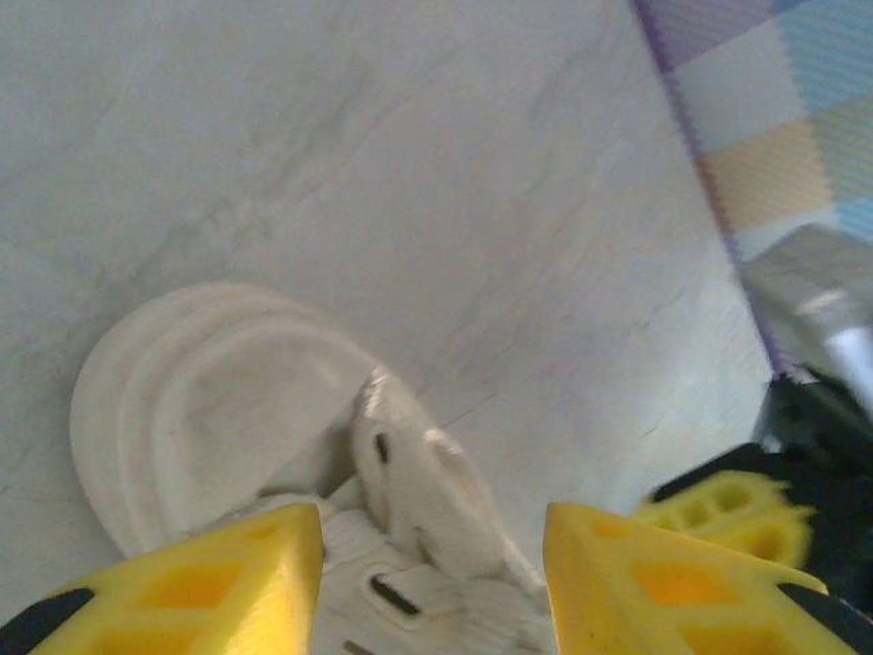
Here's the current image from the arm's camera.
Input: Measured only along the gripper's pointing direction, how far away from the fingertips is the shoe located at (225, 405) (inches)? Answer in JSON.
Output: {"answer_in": 1.7}
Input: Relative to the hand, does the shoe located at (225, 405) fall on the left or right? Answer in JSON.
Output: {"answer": "left"}
